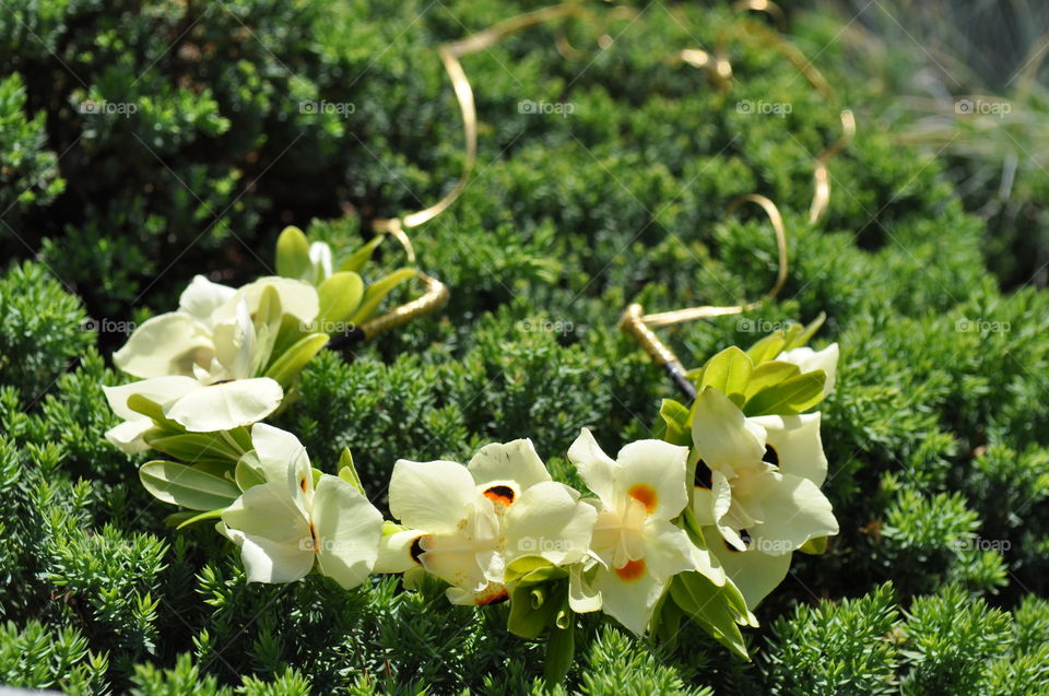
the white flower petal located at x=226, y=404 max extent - 35mm
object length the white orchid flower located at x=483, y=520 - 60mm
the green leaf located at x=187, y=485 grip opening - 12mm
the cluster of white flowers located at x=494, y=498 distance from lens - 411mm
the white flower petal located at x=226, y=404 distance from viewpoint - 426mm
